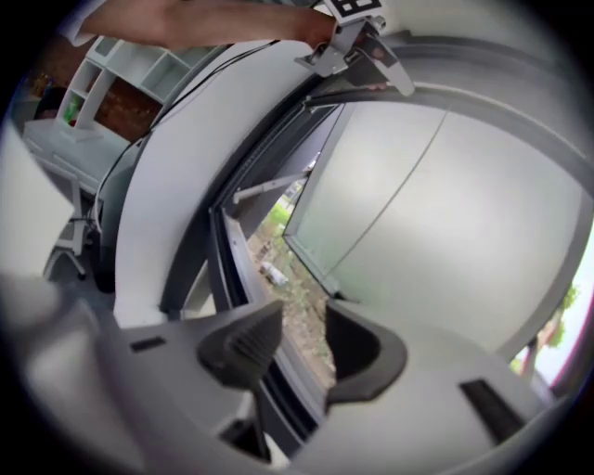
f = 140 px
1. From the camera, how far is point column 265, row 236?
2.424 m.
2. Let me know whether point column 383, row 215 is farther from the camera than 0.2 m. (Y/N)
Y.
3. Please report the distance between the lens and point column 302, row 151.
0.493 m.
